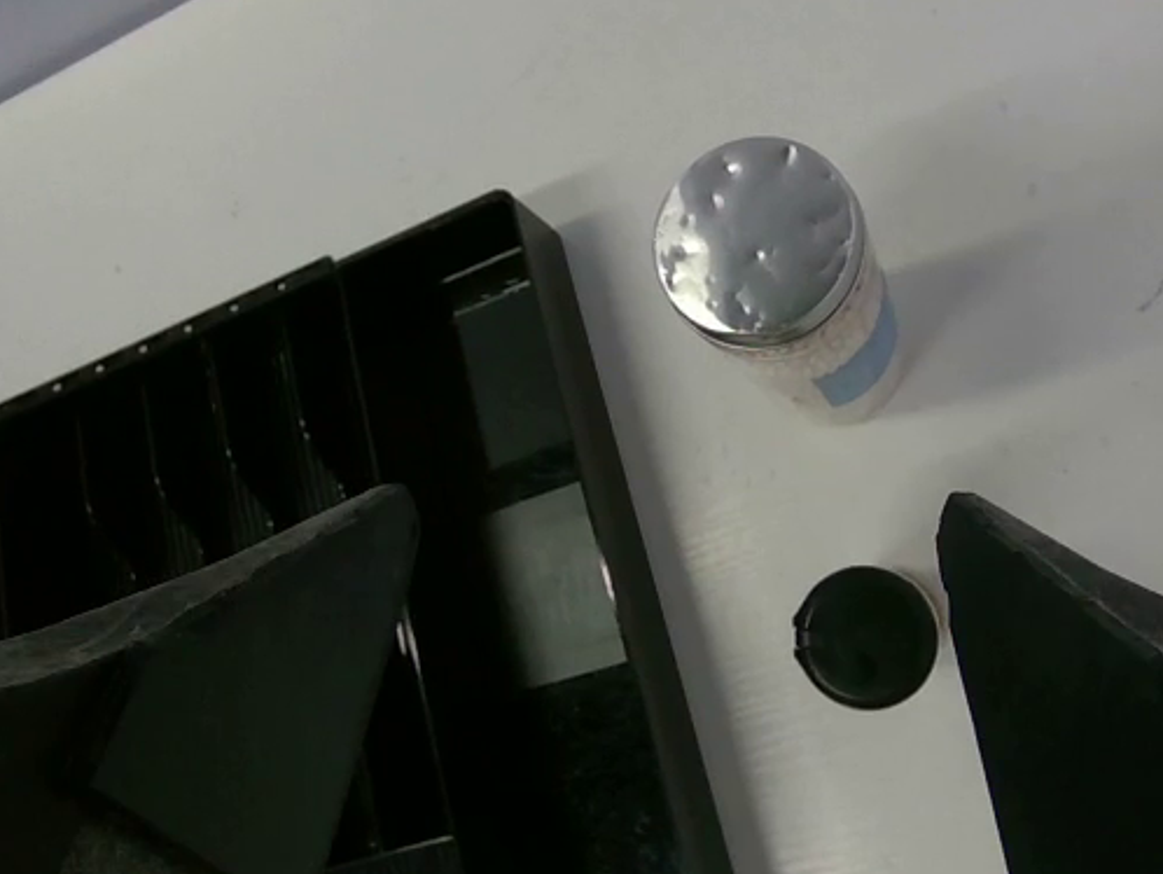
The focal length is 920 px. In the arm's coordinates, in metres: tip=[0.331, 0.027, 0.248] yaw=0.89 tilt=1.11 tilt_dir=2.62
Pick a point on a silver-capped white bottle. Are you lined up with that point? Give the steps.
Silver-capped white bottle: pixel (762, 253)
Spot straight below the gripper: (878, 565)
Offset right in the picture ≈ -0.007 m
Offset up in the picture ≈ 0.078 m
Picture right, in the arm's axes = (cos(yaw), sin(yaw)) = (cos(0.89), sin(0.89)) = (0.629, 0.777)
Picture up, in the arm's axes = (-sin(yaw), cos(yaw)) = (-0.777, 0.629)
Move = offset right × picture right + offset up × picture up = -0.007 × (0.629, 0.777) + 0.078 × (-0.777, 0.629) = (-0.065, 0.044) m
Target = tip + move = (0.331, 0.027) + (-0.065, 0.044) = (0.266, 0.071) m
Distance to move = √((-0.065)² + 0.044²) = 0.078 m
Lined up (within 0.02 m)? 0.078 ≥ 0.02, so no
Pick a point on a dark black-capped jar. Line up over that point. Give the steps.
Dark black-capped jar: pixel (865, 636)
Spot straight below the gripper: (878, 565)
Offset right in the picture ≈ 0.009 m
Offset up in the picture ≈ -0.024 m
Picture right, in the arm's axes = (cos(yaw), sin(yaw)) = (cos(0.89), sin(0.89)) = (0.629, 0.777)
Picture up, in the arm's axes = (-sin(yaw), cos(yaw)) = (-0.777, 0.629)
Move = offset right × picture right + offset up × picture up = 0.009 × (0.629, 0.777) + (-0.024) × (-0.777, 0.629) = (0.024, -0.008) m
Target = tip + move = (0.331, 0.027) + (0.024, -0.008) = (0.355, 0.019) m
Distance to move = √(0.024² + (-0.008)²) = 0.025 m
Already lined up (within 0.02 m)? 0.025 ≥ 0.02, so no
